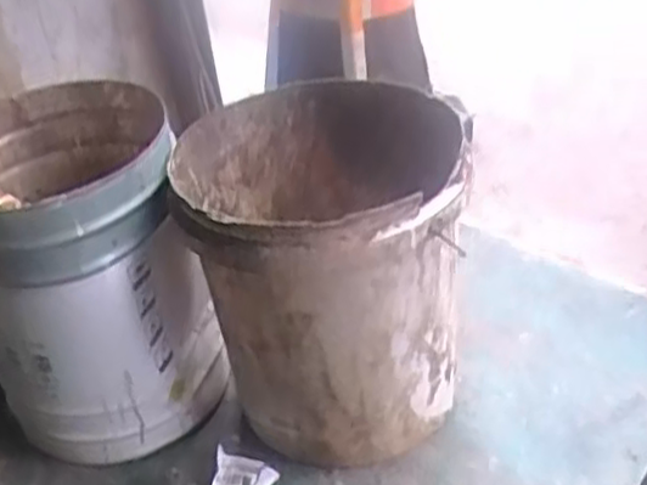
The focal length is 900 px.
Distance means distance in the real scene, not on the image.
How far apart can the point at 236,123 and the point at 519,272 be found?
42.1cm

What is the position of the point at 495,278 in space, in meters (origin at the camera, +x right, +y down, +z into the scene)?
(0.219, 0.046, 1.155)

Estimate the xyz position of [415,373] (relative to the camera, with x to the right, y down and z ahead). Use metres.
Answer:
(0.091, 0.131, 0.902)

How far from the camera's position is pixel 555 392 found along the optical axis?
3.249 ft

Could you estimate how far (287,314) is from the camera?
0.824 m

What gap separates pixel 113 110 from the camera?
0.996 metres

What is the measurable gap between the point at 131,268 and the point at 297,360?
0.595 ft

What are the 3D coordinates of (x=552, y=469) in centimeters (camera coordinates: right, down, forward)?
(23.2, 23.0, 92.1)

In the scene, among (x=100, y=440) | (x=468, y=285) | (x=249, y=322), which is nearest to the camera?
(x=249, y=322)

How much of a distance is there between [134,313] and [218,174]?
0.565ft

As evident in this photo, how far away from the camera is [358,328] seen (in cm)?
84.0

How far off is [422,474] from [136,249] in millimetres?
365

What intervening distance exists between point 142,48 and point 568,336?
0.729 m

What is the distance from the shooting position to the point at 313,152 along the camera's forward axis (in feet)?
3.330

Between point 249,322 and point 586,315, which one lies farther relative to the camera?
point 586,315

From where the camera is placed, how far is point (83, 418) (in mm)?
924

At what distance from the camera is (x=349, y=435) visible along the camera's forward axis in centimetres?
90.6

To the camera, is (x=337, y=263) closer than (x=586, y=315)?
Yes

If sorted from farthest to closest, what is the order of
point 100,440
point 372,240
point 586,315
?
point 586,315 > point 100,440 > point 372,240

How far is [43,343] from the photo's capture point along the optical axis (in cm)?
86.4

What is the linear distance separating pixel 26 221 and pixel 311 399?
1.040ft

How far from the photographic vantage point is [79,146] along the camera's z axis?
3.362ft
